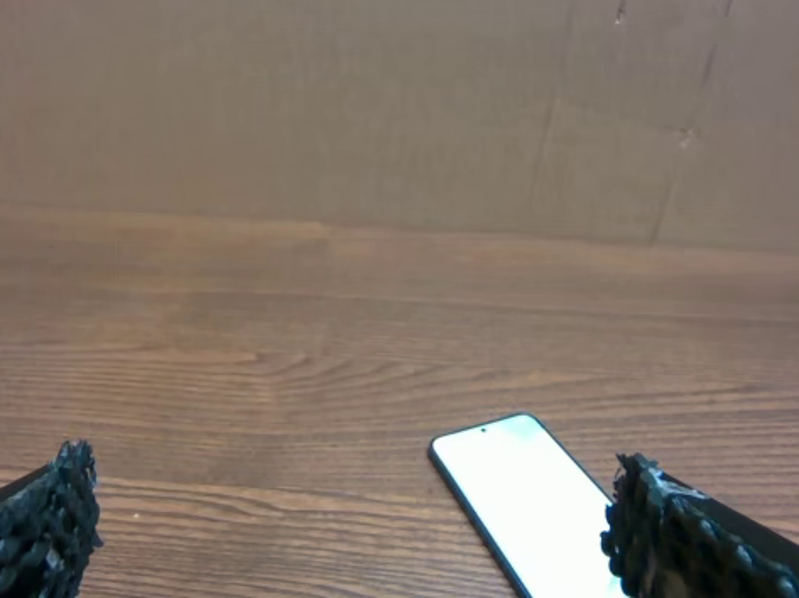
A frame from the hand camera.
Prompt: To center the gripper's aim on the phone, which vertical direction in the camera picture?
Response: down

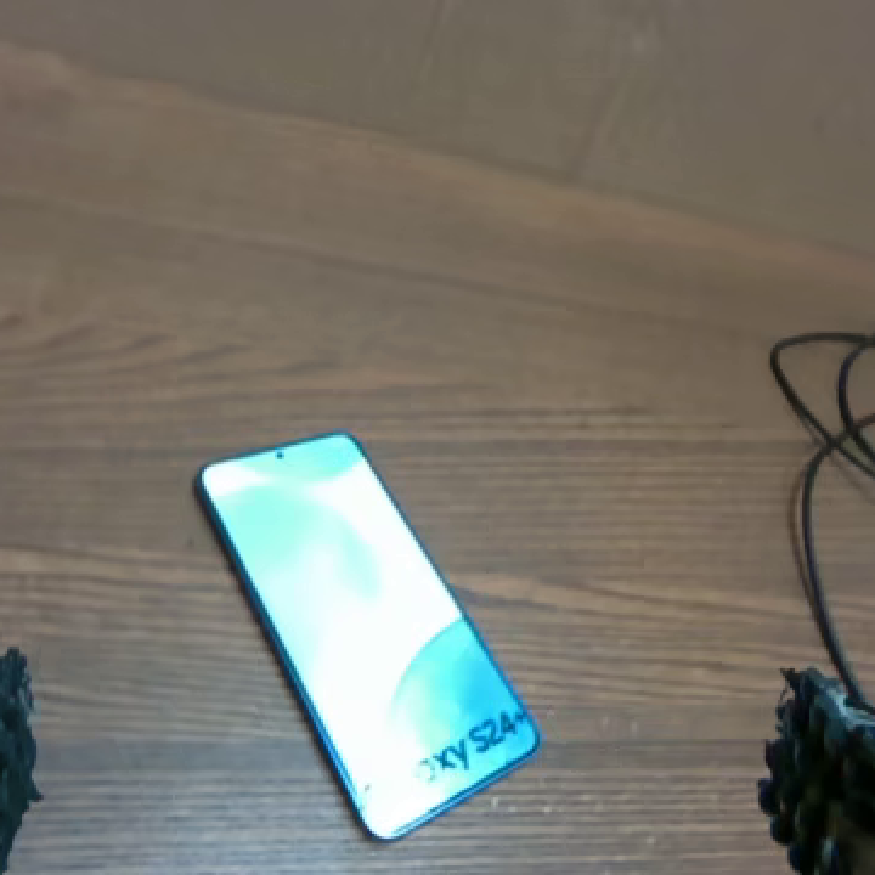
Prompt: To center the gripper's aim on the phone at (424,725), which vertical direction in the camera picture?
Response: down

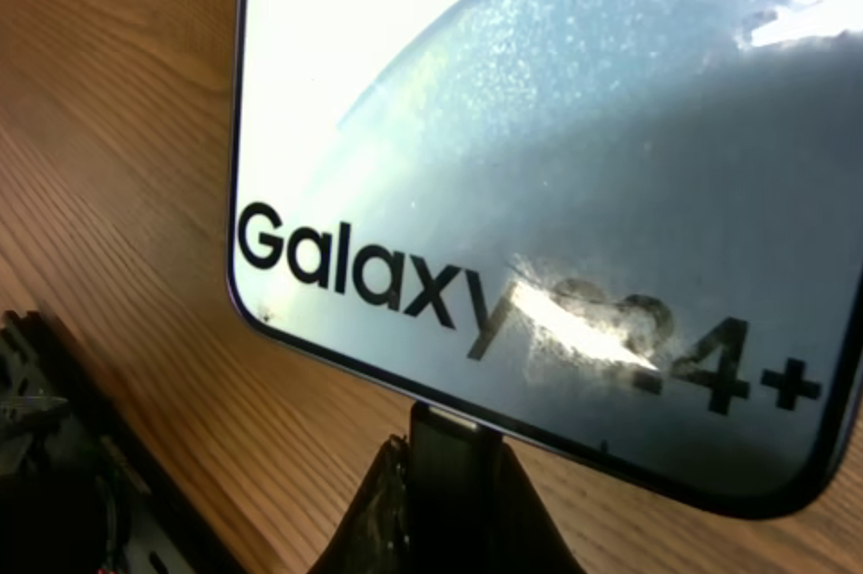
Prompt: To center the gripper's aim on the phone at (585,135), which vertical direction in the camera picture?
Response: up

